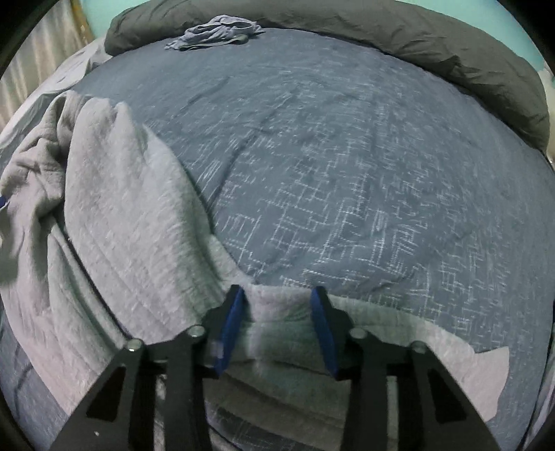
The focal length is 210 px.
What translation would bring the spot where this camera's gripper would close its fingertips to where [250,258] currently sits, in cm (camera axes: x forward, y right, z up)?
(0.3, -1.7, 2.3)

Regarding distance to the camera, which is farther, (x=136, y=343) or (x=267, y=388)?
(x=267, y=388)

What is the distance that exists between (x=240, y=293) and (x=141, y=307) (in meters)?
0.067

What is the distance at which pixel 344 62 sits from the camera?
288 millimetres

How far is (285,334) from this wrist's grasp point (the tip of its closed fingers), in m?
0.027

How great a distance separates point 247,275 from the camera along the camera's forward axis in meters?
0.128

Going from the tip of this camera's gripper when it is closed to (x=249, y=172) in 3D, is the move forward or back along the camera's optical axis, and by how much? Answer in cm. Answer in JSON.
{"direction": "forward", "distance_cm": 3.2}

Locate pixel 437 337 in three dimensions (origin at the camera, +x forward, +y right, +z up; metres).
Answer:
(0.096, 0.103, -0.064)

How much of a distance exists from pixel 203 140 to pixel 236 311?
0.159 m

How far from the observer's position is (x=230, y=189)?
0.508 feet

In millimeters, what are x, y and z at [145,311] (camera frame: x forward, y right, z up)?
(109, -82, -46)

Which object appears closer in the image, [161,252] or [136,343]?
[136,343]

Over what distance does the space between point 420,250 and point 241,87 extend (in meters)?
0.275

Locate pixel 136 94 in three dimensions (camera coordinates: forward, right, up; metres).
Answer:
(0.239, -0.236, 0.241)

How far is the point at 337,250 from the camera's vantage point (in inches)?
5.30

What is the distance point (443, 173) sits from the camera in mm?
170

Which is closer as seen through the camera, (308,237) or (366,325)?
(366,325)

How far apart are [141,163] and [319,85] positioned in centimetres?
24.2

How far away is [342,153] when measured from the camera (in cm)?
17.3

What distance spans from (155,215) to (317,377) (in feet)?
0.457

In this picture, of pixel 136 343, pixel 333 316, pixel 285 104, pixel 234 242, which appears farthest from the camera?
pixel 285 104

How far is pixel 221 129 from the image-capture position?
0.610ft

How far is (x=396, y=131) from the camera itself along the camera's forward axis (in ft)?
0.638

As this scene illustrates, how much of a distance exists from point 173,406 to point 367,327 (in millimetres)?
104

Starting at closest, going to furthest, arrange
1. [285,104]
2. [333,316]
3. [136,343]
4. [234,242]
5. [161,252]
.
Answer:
[136,343], [333,316], [161,252], [234,242], [285,104]

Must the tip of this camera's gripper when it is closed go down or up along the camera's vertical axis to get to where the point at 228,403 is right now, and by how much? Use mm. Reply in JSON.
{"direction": "down", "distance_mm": 56}

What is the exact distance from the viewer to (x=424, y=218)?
146 mm
